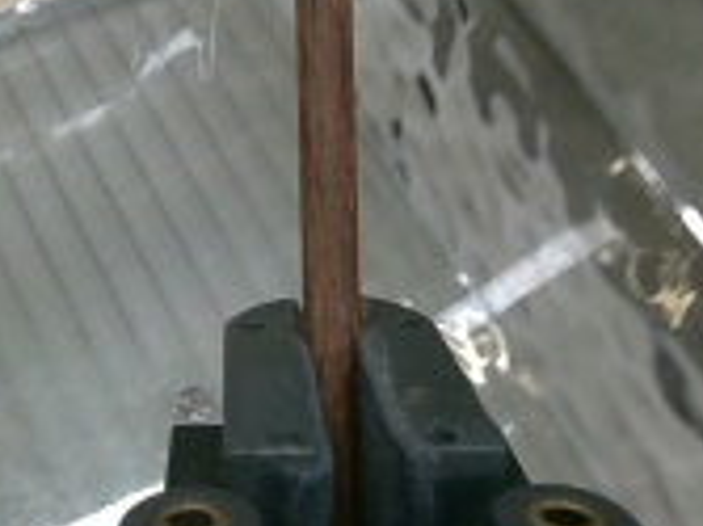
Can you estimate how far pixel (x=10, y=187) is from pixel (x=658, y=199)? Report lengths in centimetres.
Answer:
14.8
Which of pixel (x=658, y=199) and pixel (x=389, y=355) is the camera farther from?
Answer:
pixel (x=658, y=199)
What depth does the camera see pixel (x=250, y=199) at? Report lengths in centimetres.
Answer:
22.8
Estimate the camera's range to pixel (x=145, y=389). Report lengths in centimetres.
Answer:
20.2
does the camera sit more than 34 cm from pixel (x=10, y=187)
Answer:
no
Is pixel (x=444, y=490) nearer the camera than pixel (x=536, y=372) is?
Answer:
yes
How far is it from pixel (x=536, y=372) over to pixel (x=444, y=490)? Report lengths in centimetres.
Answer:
14.5
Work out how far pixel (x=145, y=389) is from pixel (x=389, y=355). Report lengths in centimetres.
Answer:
12.2
